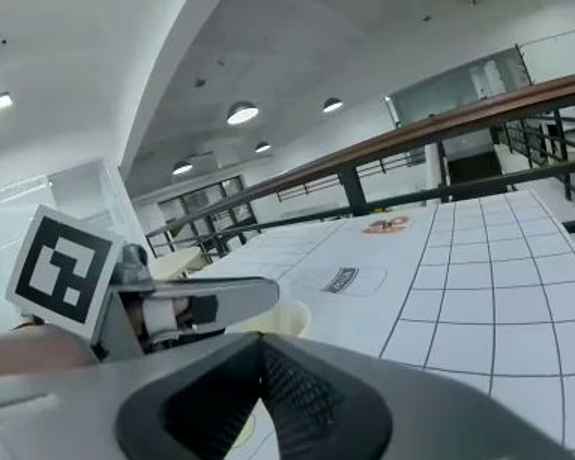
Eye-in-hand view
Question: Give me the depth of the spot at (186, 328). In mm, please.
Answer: 136 mm.

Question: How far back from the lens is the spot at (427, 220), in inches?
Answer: Looks like 21.1 in.

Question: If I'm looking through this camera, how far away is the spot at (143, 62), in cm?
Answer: Somewhere near 133.9 cm.

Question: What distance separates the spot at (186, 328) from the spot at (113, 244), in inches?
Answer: 2.8 in or so.

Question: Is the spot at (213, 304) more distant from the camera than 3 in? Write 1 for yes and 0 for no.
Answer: 1

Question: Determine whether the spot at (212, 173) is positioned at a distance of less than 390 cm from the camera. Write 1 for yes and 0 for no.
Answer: 0

